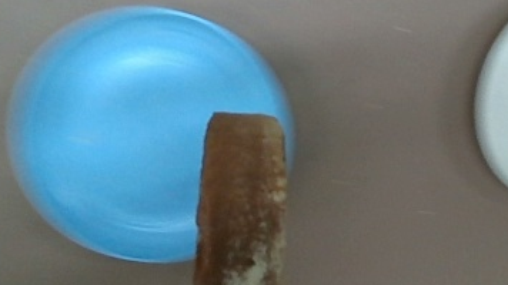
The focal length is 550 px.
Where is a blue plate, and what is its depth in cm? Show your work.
Pixel: (114, 101)
Endpoints: (47, 219), (236, 36)
Apparent size = √((236 − 47)² + (219 − 36)²) = 263 px
Actual size ≈ 20.4 cm
Depth = focal length × actual size / apparent size = 550 × 20.4 / 263 = 42.7 cm
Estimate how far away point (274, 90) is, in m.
0.43
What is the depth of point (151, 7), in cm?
39.6
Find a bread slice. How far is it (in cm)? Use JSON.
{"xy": [244, 184], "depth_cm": 11.3}
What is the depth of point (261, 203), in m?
0.11
